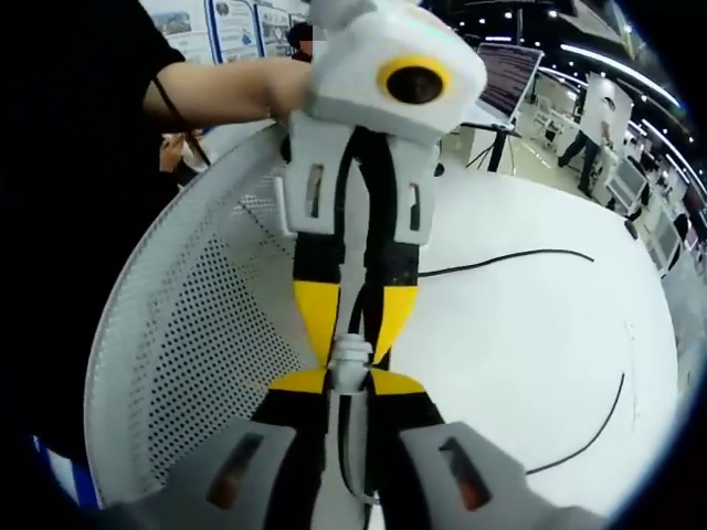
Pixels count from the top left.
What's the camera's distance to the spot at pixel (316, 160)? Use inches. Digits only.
4.0
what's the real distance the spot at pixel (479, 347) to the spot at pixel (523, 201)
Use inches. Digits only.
16.4
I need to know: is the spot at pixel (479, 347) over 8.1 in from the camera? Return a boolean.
True
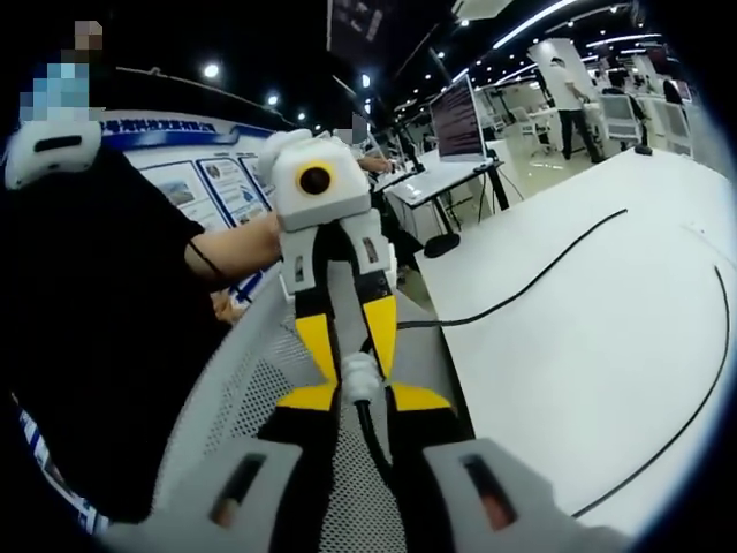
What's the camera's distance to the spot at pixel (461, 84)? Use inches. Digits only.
19.4
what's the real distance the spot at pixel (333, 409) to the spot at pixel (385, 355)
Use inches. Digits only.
2.1
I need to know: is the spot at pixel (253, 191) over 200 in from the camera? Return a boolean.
False
